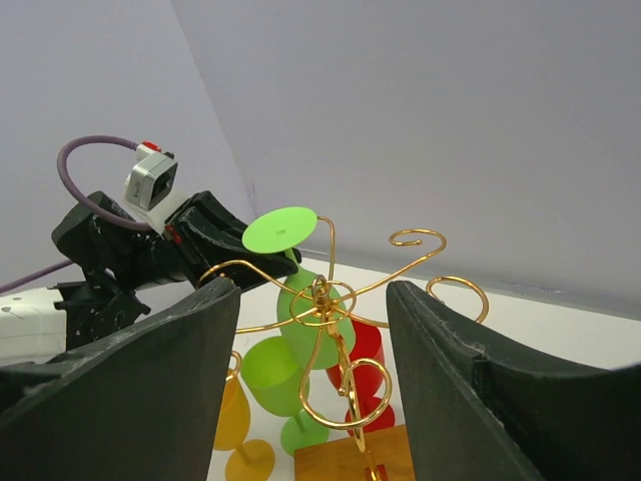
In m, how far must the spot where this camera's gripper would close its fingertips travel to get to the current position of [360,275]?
0.742

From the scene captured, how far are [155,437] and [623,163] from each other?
655mm

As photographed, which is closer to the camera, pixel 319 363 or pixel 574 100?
pixel 319 363

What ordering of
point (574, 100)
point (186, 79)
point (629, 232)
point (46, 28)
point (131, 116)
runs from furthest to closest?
1. point (186, 79)
2. point (131, 116)
3. point (46, 28)
4. point (629, 232)
5. point (574, 100)

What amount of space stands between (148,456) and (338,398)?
1.941 ft

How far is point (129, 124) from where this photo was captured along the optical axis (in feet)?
2.540

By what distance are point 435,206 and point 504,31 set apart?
1.034ft

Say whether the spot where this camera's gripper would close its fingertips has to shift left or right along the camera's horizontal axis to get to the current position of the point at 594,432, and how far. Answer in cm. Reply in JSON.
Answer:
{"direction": "right", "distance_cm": 3.5}

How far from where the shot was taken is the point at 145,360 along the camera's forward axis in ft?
0.248

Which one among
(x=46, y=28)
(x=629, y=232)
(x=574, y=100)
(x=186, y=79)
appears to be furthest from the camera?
(x=186, y=79)

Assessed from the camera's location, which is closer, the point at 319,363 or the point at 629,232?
the point at 319,363

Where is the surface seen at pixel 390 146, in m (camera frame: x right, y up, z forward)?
(0.133, 0.166, 0.722)

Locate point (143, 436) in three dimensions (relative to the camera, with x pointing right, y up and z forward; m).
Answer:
(-0.032, -0.037, 0.072)

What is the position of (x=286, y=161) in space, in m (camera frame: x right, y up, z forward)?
(-0.071, 0.173, 0.899)

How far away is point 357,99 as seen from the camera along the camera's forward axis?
70.2 cm

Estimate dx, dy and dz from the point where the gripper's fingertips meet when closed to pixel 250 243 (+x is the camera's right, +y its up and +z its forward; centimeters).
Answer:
(-6.1, 1.3, 22.7)

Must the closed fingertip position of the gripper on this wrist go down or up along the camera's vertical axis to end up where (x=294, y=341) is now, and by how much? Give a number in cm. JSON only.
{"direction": "down", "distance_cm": 10.2}

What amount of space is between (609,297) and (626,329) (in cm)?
6.5

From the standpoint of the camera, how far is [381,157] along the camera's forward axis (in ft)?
2.452

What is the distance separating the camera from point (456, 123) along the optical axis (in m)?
0.627

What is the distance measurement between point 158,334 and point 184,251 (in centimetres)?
30.8

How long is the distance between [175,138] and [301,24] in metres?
0.372

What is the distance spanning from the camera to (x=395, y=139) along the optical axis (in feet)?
2.322

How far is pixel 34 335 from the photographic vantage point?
374 mm

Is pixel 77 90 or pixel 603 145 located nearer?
pixel 603 145

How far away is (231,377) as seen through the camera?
48.5cm

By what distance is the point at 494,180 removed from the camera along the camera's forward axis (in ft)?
2.131
